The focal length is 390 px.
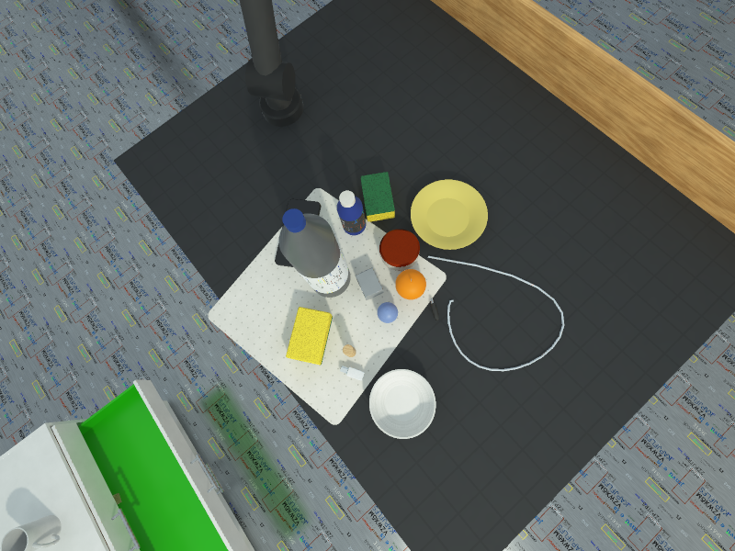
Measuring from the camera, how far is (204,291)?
1.850 meters

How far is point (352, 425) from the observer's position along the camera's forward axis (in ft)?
2.483

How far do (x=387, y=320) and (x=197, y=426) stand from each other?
4.343 ft

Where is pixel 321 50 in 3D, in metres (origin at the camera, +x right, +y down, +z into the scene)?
(-0.121, -0.589, 1.014)

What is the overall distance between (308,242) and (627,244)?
2.212 feet

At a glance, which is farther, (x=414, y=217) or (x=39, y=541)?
(x=39, y=541)

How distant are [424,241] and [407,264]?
3.17 inches

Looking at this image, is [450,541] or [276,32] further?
[276,32]

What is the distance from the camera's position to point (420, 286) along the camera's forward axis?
0.769 m

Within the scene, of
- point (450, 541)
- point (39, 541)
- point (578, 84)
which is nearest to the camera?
point (450, 541)

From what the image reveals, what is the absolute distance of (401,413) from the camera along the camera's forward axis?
2.467ft

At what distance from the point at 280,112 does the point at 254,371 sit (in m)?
1.182

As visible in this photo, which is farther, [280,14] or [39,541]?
[280,14]

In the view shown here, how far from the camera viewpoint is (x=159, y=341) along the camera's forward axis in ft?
5.908

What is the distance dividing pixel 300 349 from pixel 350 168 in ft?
1.418

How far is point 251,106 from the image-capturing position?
98.3 centimetres

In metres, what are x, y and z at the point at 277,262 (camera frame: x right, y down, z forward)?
(-0.197, -0.029, 0.853)

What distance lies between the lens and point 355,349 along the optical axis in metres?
0.784

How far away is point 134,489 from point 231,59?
2.165 m

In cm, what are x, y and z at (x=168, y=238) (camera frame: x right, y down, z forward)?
(-99.4, -18.6, 194.2)

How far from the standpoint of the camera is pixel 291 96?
90.0cm

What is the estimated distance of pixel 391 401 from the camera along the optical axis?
0.759 m

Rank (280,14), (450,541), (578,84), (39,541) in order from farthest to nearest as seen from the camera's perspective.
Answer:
(280,14) > (39,541) > (578,84) > (450,541)
